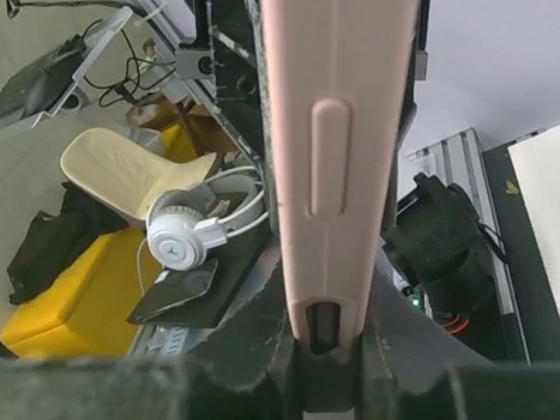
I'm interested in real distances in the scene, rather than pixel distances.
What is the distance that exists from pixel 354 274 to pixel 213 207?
2.935 feet

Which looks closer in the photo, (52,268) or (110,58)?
(110,58)

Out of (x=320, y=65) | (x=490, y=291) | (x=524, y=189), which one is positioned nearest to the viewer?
(x=320, y=65)

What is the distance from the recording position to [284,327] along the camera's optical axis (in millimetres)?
93

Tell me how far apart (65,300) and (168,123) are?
1378 mm

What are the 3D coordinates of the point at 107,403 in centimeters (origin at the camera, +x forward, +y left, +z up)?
(3.4, 1.0, -1.2)

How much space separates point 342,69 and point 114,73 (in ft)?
2.733

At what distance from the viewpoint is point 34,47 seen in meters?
2.984

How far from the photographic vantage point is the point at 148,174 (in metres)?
2.709

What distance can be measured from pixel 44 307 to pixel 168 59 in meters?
2.023

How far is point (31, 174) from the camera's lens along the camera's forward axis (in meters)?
2.869

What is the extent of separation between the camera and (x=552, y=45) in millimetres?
674

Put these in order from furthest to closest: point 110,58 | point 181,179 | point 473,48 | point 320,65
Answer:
1. point 181,179
2. point 110,58
3. point 473,48
4. point 320,65

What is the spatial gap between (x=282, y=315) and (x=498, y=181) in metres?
0.630

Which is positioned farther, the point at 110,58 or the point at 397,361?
the point at 110,58

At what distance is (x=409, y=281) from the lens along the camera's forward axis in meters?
0.503

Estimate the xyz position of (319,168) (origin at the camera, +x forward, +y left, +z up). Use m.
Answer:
(0.063, -0.005, 0.005)

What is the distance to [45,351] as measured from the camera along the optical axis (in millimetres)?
2444

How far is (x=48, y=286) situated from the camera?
103.32 inches

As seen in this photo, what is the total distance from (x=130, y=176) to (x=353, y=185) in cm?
265.6

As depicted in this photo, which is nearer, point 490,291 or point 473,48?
point 490,291

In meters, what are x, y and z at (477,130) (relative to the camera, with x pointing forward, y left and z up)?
(0.768, -0.285, 0.115)

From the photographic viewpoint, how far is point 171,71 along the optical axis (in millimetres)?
759
